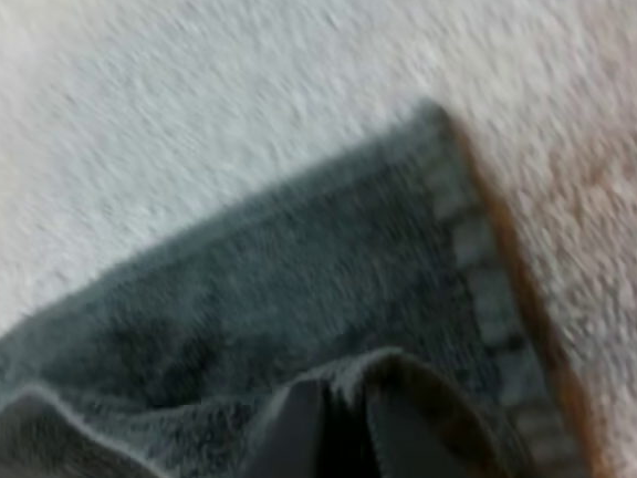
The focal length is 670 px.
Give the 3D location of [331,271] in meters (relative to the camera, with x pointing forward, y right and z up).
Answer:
(0.147, 0.003, -0.007)

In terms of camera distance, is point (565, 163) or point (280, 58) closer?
point (565, 163)

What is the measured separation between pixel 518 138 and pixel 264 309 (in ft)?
0.23

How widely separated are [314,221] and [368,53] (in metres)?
0.05

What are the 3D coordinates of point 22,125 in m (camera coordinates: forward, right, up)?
(0.250, -0.109, 0.042)

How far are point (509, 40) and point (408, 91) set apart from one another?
0.085ft

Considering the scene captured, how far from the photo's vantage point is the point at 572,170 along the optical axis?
147 millimetres

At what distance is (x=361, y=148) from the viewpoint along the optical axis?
0.564 ft

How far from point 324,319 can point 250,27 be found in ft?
0.29

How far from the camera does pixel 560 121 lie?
0.484 feet

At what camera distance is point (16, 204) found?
10.16 inches

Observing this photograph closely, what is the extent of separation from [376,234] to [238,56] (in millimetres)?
81

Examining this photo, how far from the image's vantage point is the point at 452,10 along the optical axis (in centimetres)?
15.8

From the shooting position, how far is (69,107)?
235mm

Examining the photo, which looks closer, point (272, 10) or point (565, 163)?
point (565, 163)

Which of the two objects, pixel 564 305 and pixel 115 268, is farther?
pixel 115 268

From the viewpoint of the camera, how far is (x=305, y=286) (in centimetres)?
15.1

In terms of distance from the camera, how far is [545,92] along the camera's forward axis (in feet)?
0.49

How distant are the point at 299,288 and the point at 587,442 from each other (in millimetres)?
70

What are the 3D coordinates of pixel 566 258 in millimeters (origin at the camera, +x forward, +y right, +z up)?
(149, 55, -4)

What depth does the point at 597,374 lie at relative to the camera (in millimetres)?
148
